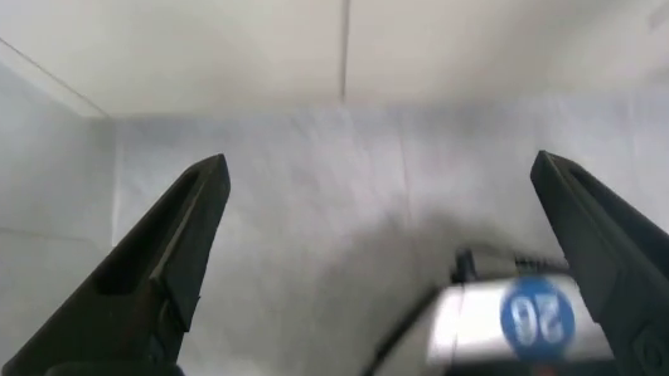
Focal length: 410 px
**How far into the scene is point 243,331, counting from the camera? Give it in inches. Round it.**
28 inches

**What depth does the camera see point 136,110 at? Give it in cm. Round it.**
61 centimetres

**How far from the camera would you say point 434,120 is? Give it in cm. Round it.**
78 centimetres

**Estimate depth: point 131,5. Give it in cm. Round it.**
39 centimetres

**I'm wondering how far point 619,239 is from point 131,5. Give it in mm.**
437 millimetres

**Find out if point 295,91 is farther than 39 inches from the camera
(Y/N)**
N

